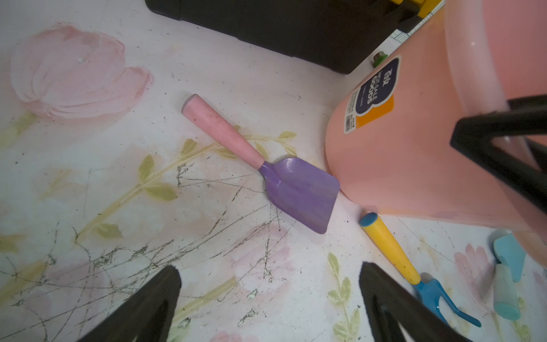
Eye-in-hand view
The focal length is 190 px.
What distance is the purple scoop at (298,193) from the robot's fingertips? Tell me briefly.
Approximately 14.6 cm.

Lateral shift needed to align the end effector with the blue fork at (393,248)? Tell me briefly.
15.9 cm right, approximately.

Depth of the blue fork at (393,248) from the viewer? Tell me briefly.
The blue fork at (393,248) sits about 24.6 cm away.

